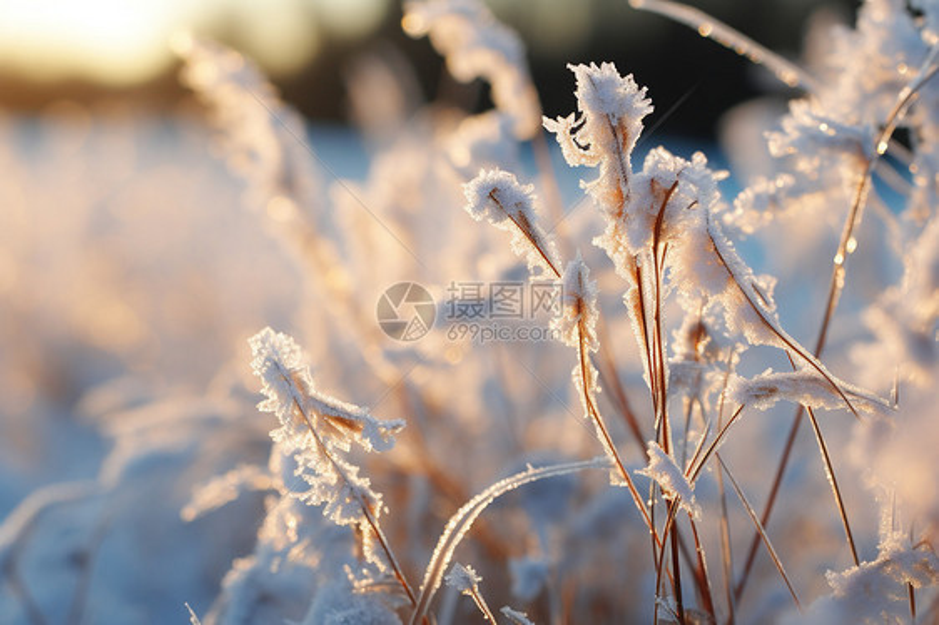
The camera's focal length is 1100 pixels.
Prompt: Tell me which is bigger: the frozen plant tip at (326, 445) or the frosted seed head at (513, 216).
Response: The frozen plant tip.

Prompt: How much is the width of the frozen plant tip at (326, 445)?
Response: 24mm.

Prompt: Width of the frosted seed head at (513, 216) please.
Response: 9mm.

